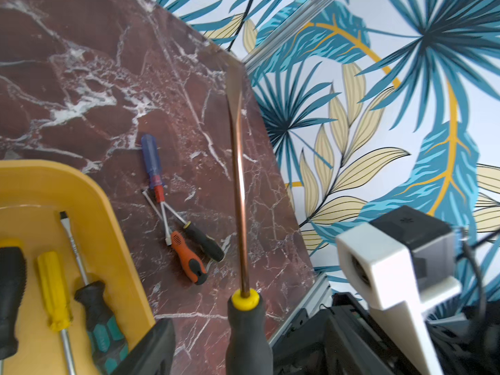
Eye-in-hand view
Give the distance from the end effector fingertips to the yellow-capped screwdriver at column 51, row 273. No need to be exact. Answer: ~22 cm
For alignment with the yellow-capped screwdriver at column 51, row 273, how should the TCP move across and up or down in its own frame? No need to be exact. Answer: 18 cm to the left, then 7 cm down
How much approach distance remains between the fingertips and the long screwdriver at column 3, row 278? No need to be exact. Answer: ~7 cm
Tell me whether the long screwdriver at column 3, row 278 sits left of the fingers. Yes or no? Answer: Yes
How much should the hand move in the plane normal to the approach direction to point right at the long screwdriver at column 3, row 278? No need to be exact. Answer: 20 cm to the left, then 5 cm down
